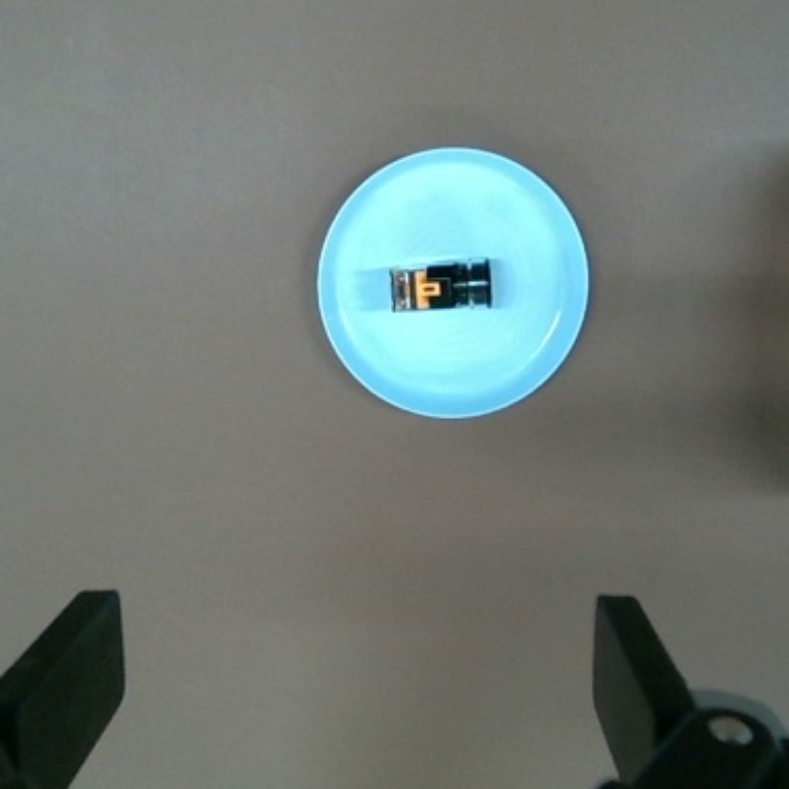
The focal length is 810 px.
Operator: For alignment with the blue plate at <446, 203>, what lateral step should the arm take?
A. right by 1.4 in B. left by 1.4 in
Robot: A
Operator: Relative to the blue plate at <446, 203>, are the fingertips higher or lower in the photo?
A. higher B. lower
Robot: B
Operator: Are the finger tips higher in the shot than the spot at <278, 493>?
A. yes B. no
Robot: B
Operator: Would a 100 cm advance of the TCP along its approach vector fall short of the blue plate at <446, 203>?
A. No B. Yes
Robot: A
